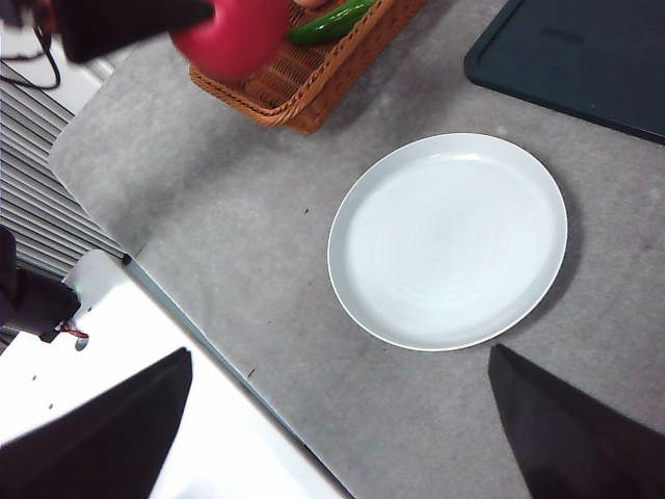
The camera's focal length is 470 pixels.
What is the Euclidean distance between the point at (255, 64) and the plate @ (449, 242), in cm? I get 19.4 centimeters.
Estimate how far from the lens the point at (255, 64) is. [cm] 30.9 centimeters, roughly.
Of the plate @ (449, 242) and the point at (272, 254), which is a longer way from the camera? The point at (272, 254).
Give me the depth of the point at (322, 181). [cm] Looks like 46.1 centimeters.
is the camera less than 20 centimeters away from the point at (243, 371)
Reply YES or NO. NO
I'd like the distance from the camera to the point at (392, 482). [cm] Approximately 31.9 centimeters.
